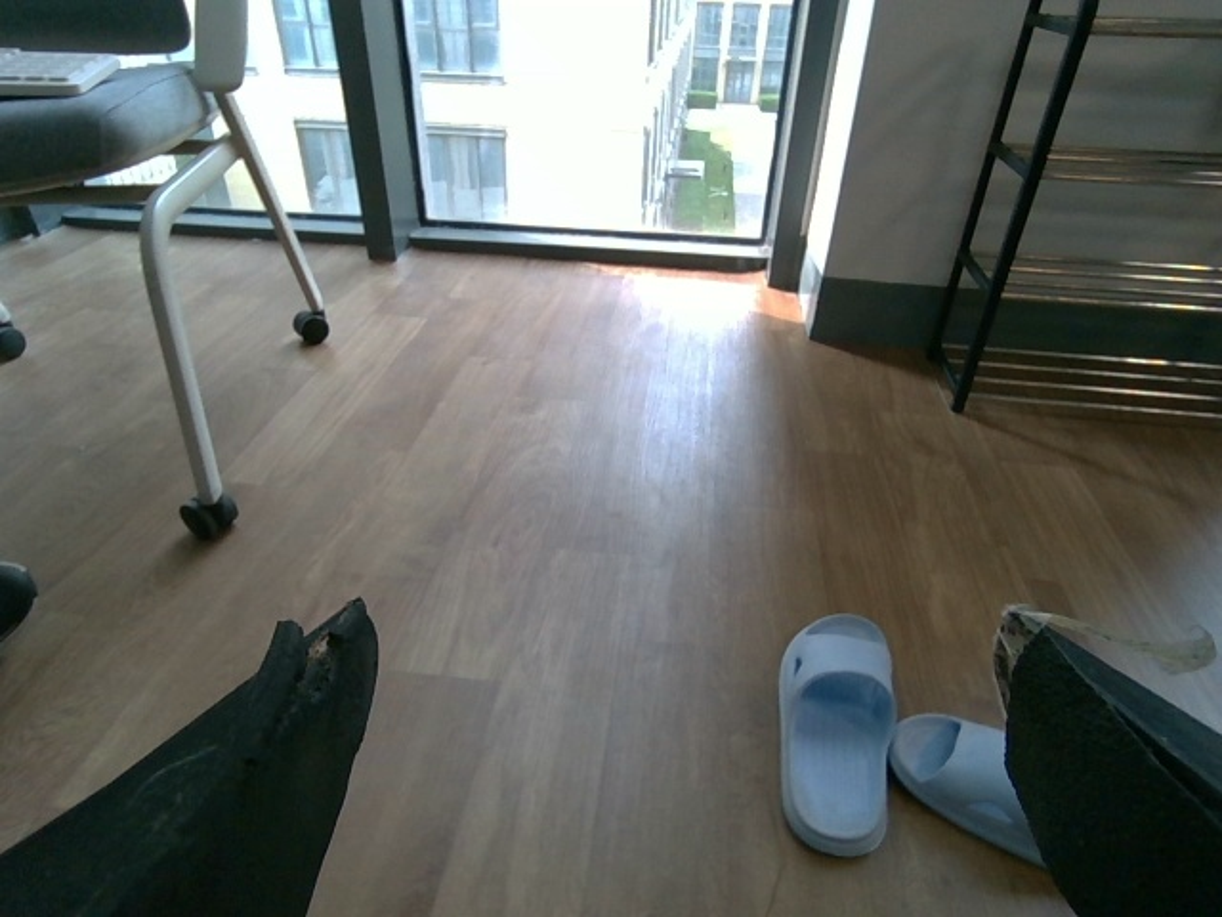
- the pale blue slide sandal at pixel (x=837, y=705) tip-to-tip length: 8.2 in
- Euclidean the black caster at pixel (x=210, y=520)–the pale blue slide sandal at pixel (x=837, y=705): 27.3 in
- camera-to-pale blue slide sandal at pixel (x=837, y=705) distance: 25.8 in
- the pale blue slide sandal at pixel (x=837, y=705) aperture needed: 3.6 in
